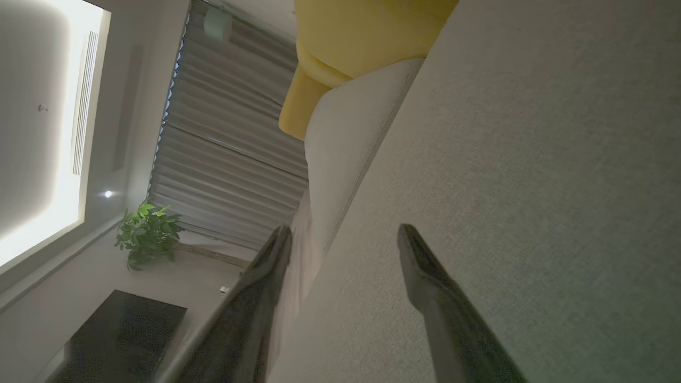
**What's the distance to the spot at pixel column 102, row 273 from the camera position? Give it in centimeters. Reply in plain English.**
The distance from the camera to the spot at pixel column 102, row 273 is 274 cm.

**What's the distance to the spot at pixel column 130, row 271 from the camera position? Give it in centimeters. Reply in plain English.**
The distance from the camera to the spot at pixel column 130, row 271 is 291 cm.

**What's the distance to the spot at pixel column 171, row 302 from the camera position? Give it in centimeters. Reply in plain English.**
The distance from the camera to the spot at pixel column 171, row 302 is 279 cm.

**What's the distance to the spot at pixel column 219, row 109 from the camera position? Give it in centimeters. Reply in plain English.**
The distance from the camera to the spot at pixel column 219, row 109 is 341 cm.

**What's the distance to the spot at pixel column 448, row 37 from the camera position? Give it in centimeters. Reply in plain English.**
The distance from the camera to the spot at pixel column 448, row 37 is 34 cm.

**What's the distance to the spot at pixel column 437, row 138 from the camera position? Give it in centimeters. Reply in plain English.**
The distance from the camera to the spot at pixel column 437, row 138 is 26 cm.

